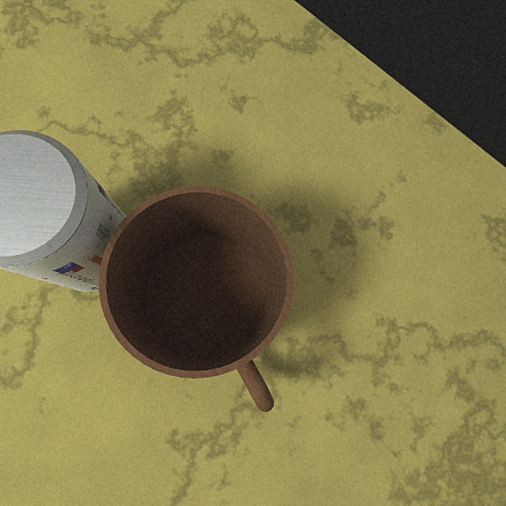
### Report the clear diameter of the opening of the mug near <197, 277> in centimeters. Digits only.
9.2

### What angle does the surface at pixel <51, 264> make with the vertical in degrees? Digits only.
0

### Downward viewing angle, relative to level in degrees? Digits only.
78

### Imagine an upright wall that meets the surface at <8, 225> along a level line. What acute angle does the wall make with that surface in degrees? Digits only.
90

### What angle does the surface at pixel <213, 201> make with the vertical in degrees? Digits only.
0

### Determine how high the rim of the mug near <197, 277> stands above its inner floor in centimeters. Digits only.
9.3

